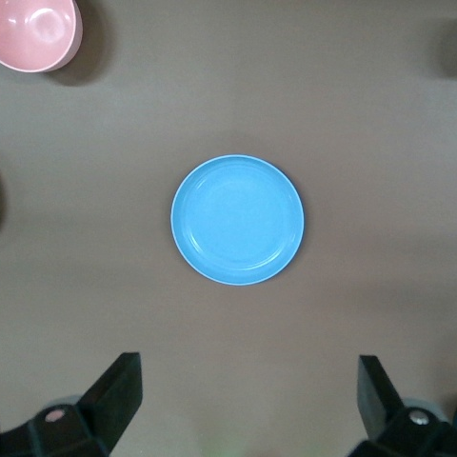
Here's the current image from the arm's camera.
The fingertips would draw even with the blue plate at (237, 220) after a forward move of 16.1 in.
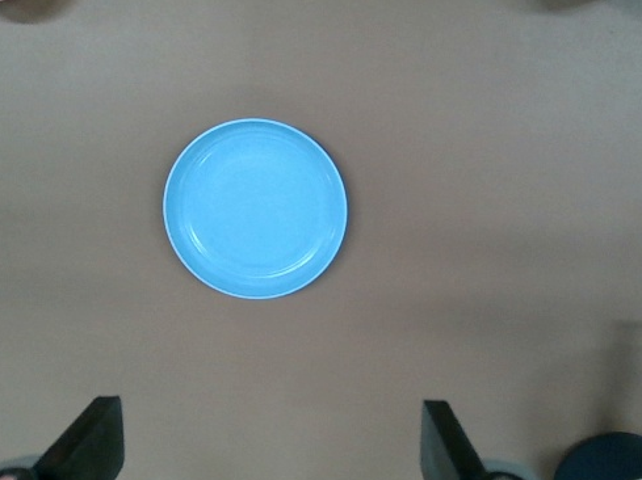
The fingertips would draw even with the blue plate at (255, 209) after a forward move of 16.0 in.
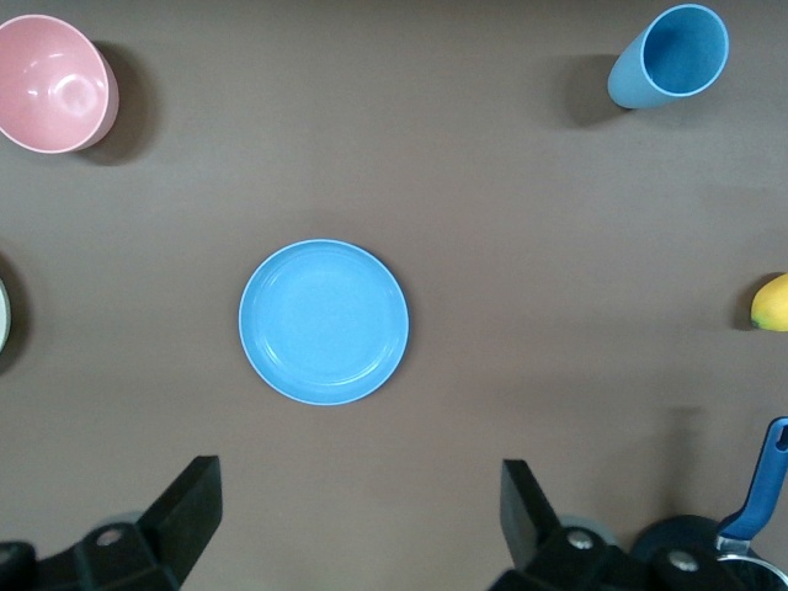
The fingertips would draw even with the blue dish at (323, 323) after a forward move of 16.1 in.
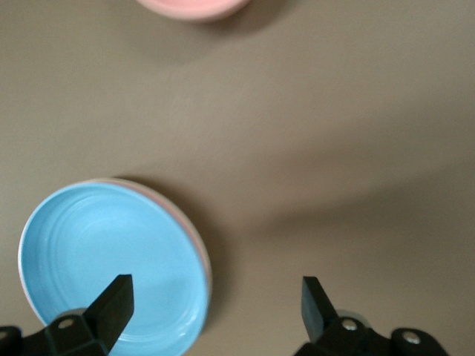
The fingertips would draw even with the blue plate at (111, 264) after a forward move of 5.4 in.
